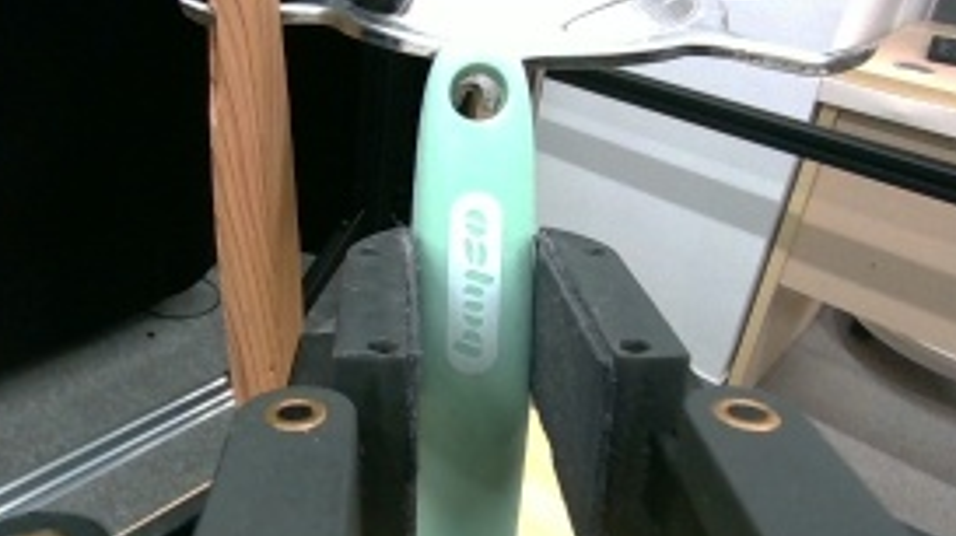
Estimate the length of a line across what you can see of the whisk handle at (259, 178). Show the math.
Real span ≈ 1.6 cm
Endpoints: (210, 182), (291, 176)
Span in the image = √((291 - 210)² + (182 - 176)²) = 81 px
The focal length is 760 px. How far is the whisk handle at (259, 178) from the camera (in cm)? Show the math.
Depth = focal length · real span / span in the image = 760 · 1.6 / 81 = 15.0 cm
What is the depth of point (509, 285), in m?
0.11
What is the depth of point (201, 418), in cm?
149.8
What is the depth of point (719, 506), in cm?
6.1
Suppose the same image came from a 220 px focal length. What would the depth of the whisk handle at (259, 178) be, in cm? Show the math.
Depth = focal length · real span / span in the image = 220 · 1.6 / 81 = 4.3 cm
